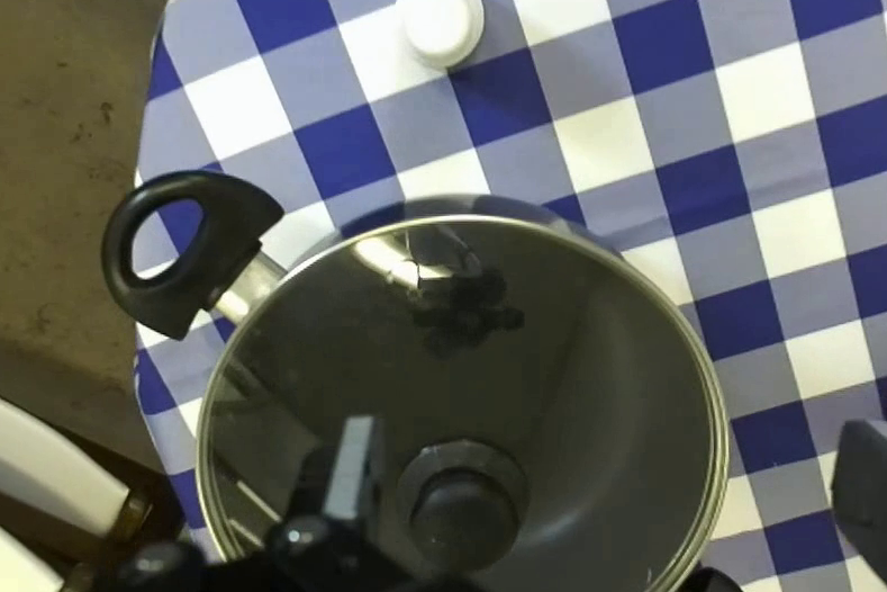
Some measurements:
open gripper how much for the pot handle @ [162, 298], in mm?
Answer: 56mm
